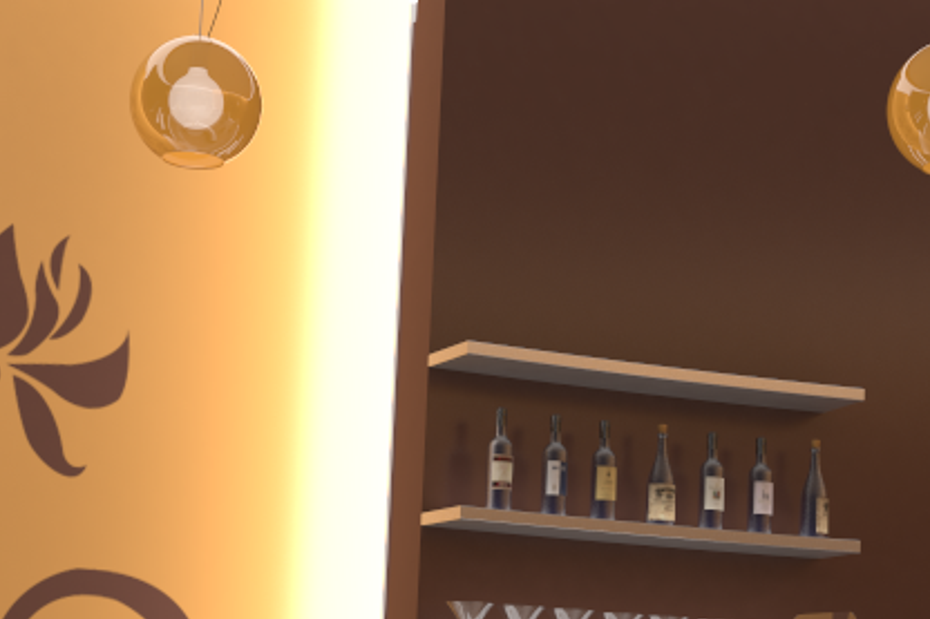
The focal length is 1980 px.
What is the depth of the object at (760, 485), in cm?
579.0
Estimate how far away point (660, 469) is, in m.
5.639
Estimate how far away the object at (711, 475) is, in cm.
573.4
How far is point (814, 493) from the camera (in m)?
5.805
